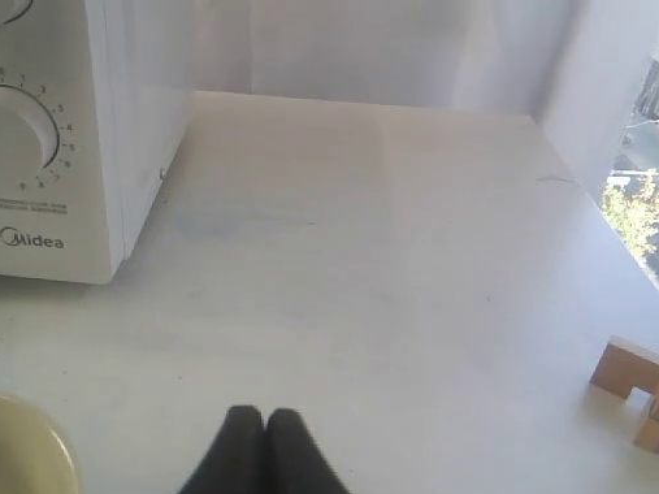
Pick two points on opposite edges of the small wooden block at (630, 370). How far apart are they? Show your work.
Physical size ≈ 2.8 cm
Edges: (619, 395), (641, 348)
Size in the image = sqrt((641 - 619)^2 + (395 - 348)^2) = 52 px
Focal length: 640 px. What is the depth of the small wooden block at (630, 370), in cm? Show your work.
Distance = focal length * physical size / size in the image = 640 * 2.8 / 52 = 34.5 cm
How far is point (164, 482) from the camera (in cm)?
29.2
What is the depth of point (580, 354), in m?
0.375
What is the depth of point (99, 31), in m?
0.316
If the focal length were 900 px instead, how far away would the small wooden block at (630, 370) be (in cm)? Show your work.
Distance = focal length * physical size / size in the image = 900 * 2.8 / 52 = 48.5 cm
